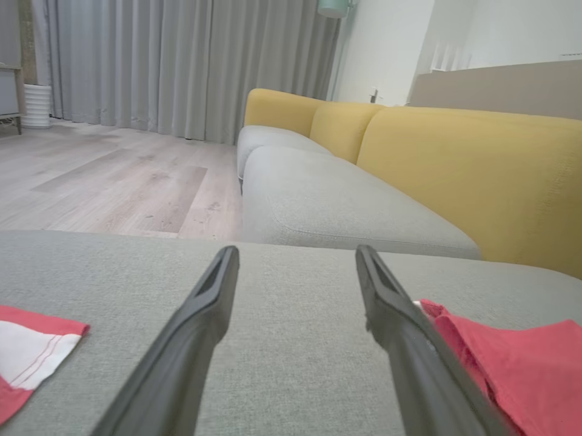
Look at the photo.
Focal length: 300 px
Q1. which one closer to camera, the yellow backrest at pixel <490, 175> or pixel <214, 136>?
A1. The yellow backrest at pixel <490, 175> is nearer.

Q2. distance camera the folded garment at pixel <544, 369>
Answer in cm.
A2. That's 20.3 centimetres.

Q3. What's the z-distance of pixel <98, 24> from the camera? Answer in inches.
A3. Pixel <98, 24> sits about 116.7 inches away.

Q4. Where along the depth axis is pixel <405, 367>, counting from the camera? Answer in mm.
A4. 67 millimetres from the camera.

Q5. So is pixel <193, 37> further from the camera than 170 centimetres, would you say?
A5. yep

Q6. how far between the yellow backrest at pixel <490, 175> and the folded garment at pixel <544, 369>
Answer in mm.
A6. Approximately 728 millimetres.

